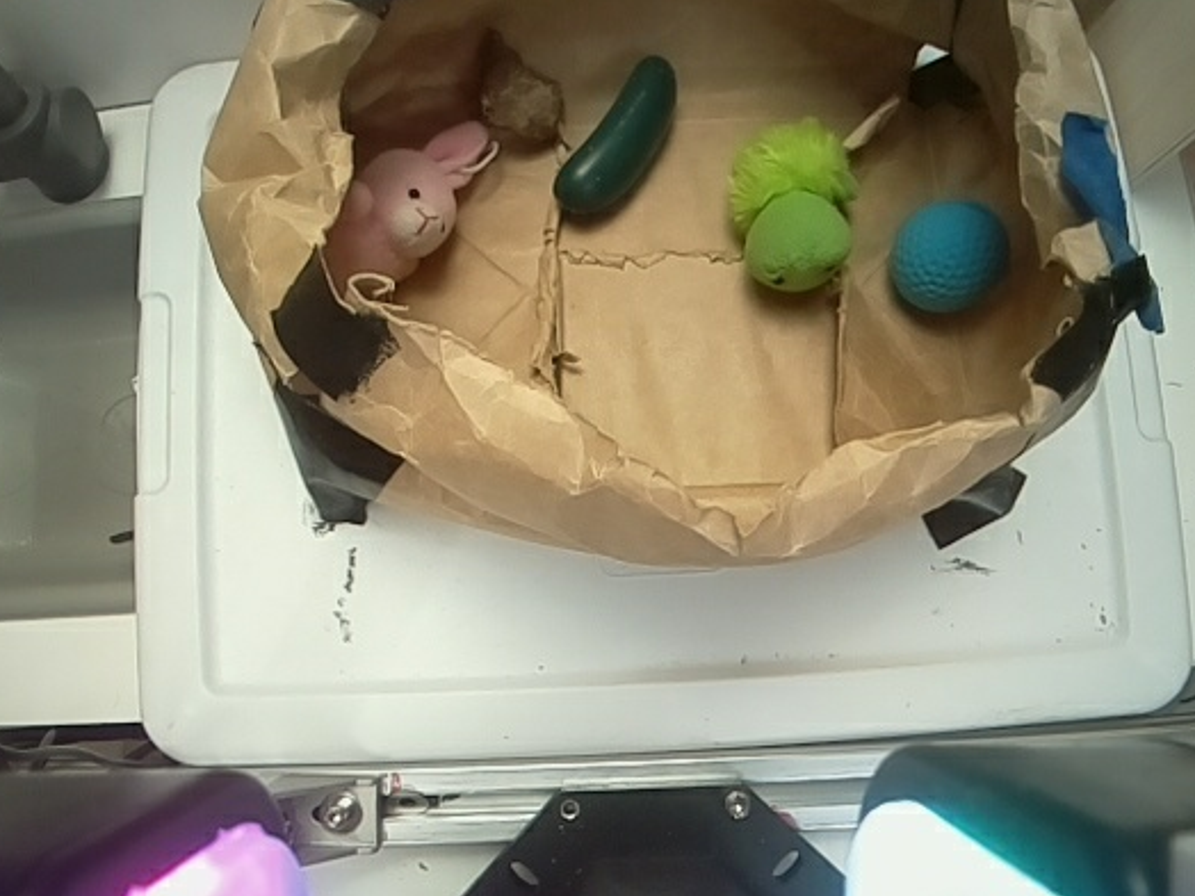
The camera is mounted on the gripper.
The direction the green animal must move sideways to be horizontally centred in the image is left.
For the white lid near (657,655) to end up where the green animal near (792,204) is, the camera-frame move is 4.3 cm to the right, 16.3 cm up and 3.5 cm back.
